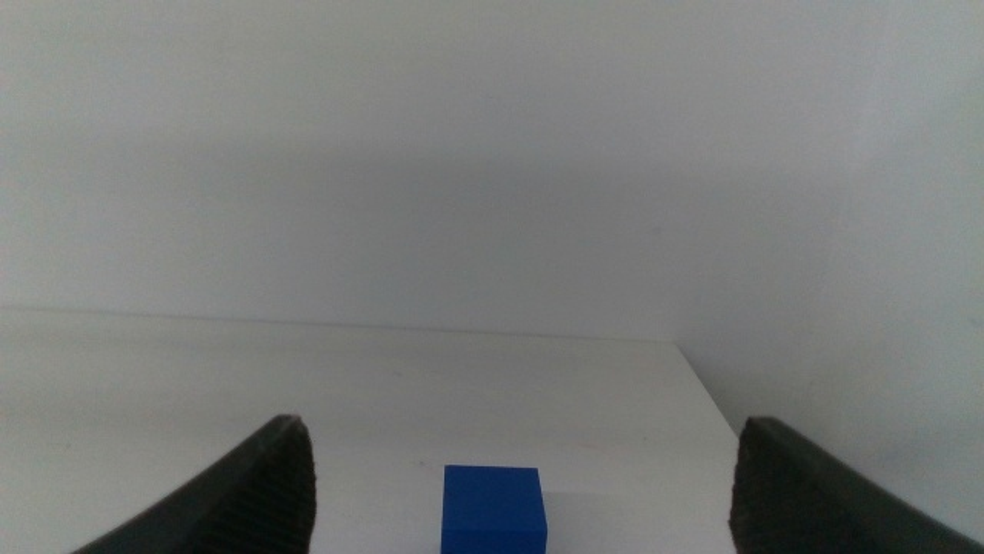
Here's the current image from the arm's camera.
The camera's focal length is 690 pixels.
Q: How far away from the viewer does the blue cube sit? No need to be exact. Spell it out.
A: thirty-four centimetres
